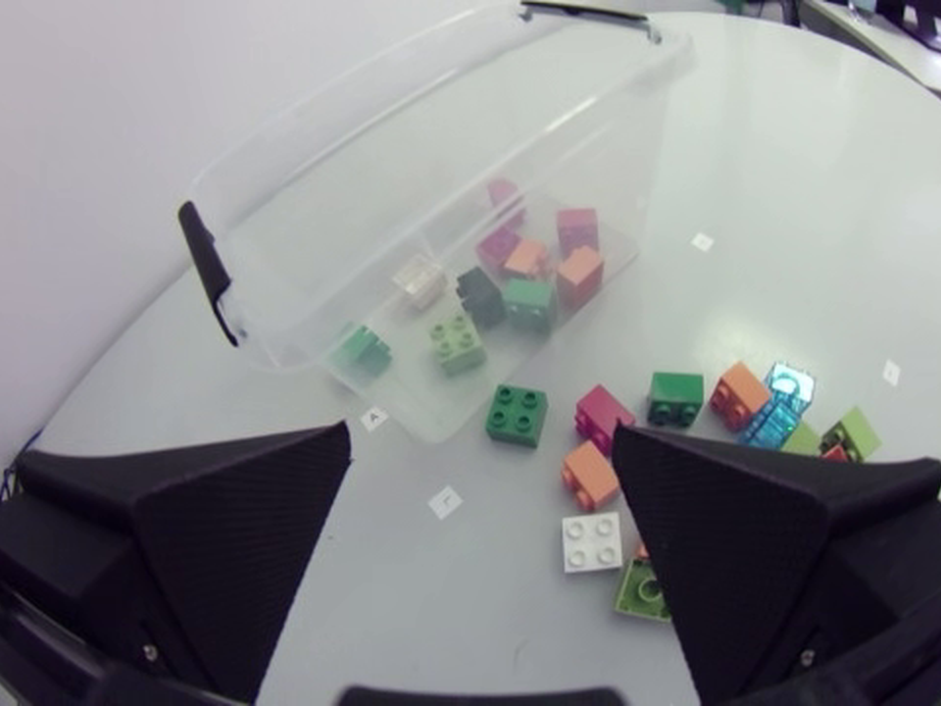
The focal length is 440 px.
distance from camera to the container near (322, 146)? No need to be exact. Say it as you would aloud. -> eleven inches
Could a parallel gripper set to 2.7 inches close around the dark green brick near (514, 410)? (Y/N) -> Y
How far into the scene is the dark green brick near (514, 410), counting from the camera? No need to be exact. Say it as you would aloud. -> eleven inches
